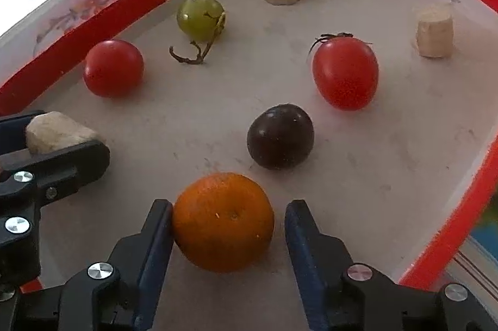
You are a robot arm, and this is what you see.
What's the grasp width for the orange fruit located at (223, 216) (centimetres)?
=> 3.4cm.
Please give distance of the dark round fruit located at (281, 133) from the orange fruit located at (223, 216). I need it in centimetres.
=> 4.0cm.
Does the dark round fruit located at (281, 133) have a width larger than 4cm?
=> No.
